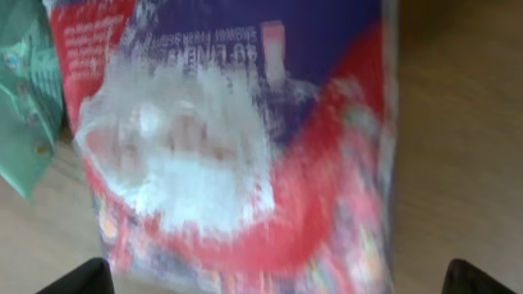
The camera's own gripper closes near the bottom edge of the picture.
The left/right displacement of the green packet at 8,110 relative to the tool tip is 14.2 cm to the left.
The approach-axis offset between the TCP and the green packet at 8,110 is 13.2 cm.
